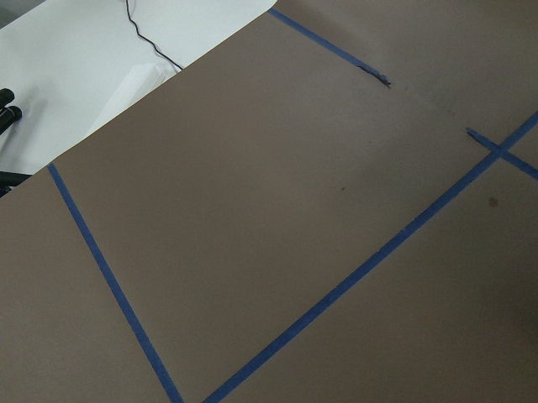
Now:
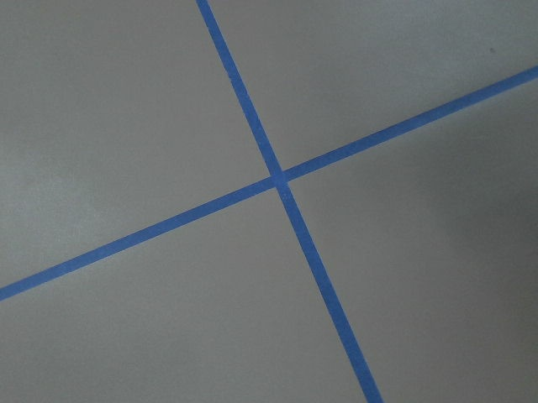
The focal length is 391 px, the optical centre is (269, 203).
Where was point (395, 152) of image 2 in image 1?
[282, 364]
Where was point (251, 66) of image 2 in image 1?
[152, 313]
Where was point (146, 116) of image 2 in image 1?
[71, 385]
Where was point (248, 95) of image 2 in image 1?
[153, 341]
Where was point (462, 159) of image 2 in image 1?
[338, 356]
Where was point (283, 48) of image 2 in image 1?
[175, 289]
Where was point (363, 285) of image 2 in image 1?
out of view
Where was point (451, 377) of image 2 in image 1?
out of view
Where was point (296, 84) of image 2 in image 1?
[190, 320]
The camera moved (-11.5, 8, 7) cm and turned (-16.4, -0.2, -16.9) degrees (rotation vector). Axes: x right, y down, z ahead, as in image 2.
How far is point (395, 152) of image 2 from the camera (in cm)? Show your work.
Same point in image 1: (282, 364)
Lens distortion: small
With the camera's turn undone = (282, 364) rotated by (16.4, 0.2, 16.9) degrees = (254, 243)
Shift in x = 254 - 395 = -141 px
Pixels from centre = 254 - 269 = -15 px
Depth = (focal length * move right - pixels from centre * move ahead) / shift = (391 * (-11.5) - (-15) * 7) / (-141) = (-4496.5 - (-105)) / (-141) = -4391.5 / (-141) = 31.1 cm
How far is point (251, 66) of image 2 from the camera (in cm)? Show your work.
Same point in image 1: (152, 313)
Lens distortion: small
With the camera's turn undone = (152, 313) rotated by (16.4, 0.2, 16.9) degrees = (146, 163)
Shift in x = 146 - 251 = -105 px
Pixels from centre = 146 - 269 = -123 px
Depth = (focal length * move right - pixels from centre * move ahead) / shift = (391 * (-11.5) - (-123) * 7) / (-105) = (-4496.5 - (-861)) / (-105) = -3635.5 / (-105) = 34.6 cm
